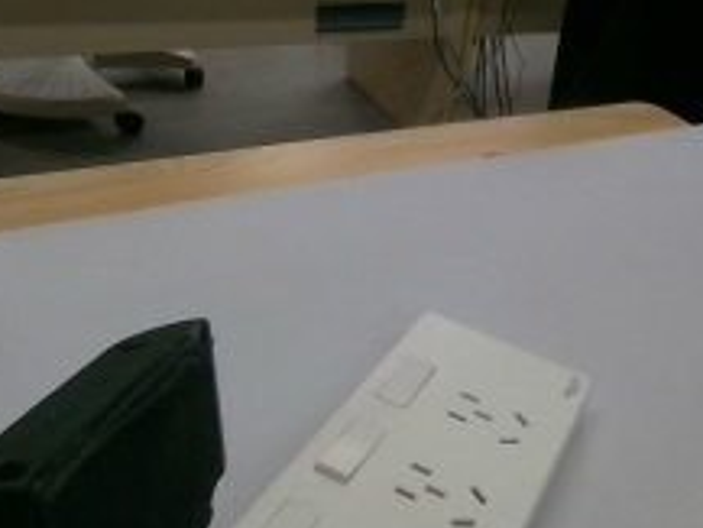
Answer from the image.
So how far away from us is the strip at pixel (400,513) in this picture in metres? Leave out the unit. -> 0.240
Can you estimate how far the spot at pixel (468,445) is from the strip at pixel (400,513) in metres? Leave out the unit. -> 0.042
In three-dimensional space, how far apart are the spot at pixel (471,37) and the spot at pixel (134,66) in metres? Leave out the unit. -> 1.014
Taking 0.21 m as the threshold, is the spot at pixel (348,257) beyond it from the camera? -> Yes.
By how much does the camera's distance to the spot at pixel (471,37) exceed its distance to the spot at pixel (273,286) in metres? Leave out the unit. -> 1.418
Check the photo: how much farther is the spot at pixel (283,108) than the spot at pixel (659,264) in metres? Leave out the unit. -> 1.720
Say the depth of the spot at pixel (134,66). (in metres) Leave out the unit. -> 2.206
